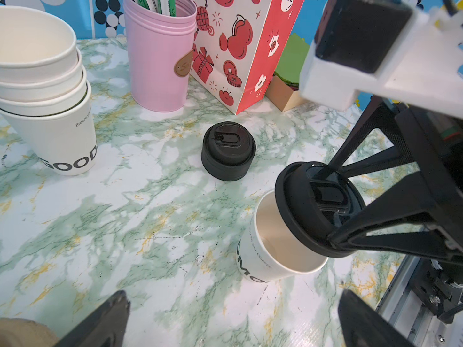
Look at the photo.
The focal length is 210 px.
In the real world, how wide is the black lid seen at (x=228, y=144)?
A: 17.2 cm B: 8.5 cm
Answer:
B
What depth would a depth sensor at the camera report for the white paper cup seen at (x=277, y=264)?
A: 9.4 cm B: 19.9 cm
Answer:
B
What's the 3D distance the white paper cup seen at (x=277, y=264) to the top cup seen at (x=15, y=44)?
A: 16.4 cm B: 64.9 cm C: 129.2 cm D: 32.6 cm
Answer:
D
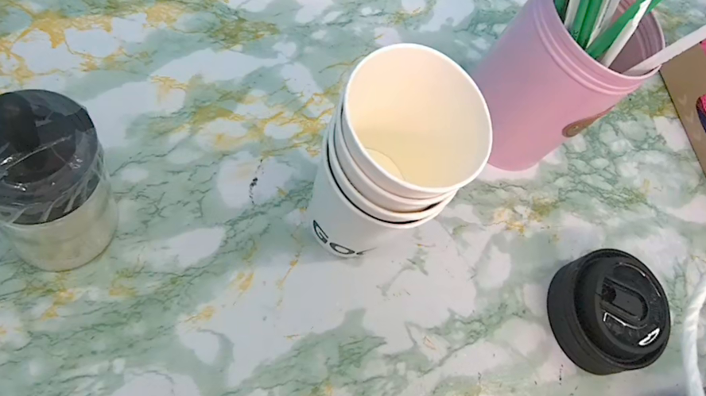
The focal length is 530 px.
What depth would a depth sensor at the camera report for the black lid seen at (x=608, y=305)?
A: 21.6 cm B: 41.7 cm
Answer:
B
